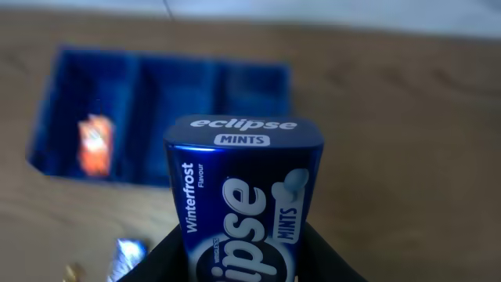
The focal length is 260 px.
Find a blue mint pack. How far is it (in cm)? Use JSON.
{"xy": [244, 159], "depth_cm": 5.5}
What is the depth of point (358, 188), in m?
0.360
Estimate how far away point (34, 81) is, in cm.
40.1
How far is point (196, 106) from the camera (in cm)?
38.3
